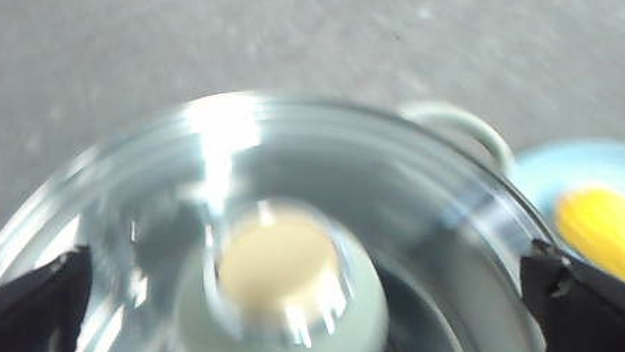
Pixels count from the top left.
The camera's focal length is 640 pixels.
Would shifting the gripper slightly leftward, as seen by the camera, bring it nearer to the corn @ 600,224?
no
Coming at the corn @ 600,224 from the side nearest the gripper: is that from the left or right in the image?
left
